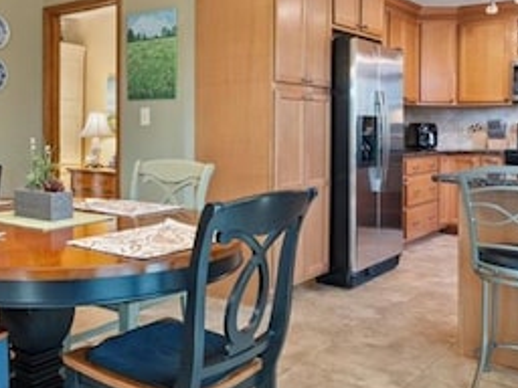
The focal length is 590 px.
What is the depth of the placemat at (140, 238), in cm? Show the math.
Edge pixels: (82, 248), (191, 224)
Actual size ~ 33.5 cm
Size in pixels = sqrt((191 - 82)**2 + (248 - 224)**2) = 112 px
Distance = focal length * actual size / size in pixels = 590 * 33.5 / 112 = 176.5 cm
